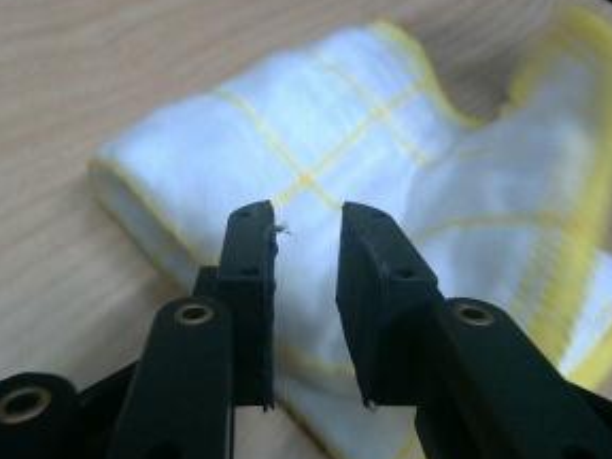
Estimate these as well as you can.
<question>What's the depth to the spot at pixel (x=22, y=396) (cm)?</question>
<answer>Approximately 5.5 centimeters.</answer>
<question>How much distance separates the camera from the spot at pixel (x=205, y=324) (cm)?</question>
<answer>Looks like 6.4 centimeters.</answer>
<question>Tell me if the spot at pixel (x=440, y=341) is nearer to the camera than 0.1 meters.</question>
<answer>yes</answer>
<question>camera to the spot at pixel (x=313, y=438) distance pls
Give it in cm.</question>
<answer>Close to 12.0 centimeters.</answer>
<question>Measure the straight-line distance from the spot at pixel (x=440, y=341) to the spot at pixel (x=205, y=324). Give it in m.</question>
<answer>It comes to 0.034 meters.</answer>
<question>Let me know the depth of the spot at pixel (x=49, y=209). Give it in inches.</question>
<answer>Around 5.2 inches.</answer>
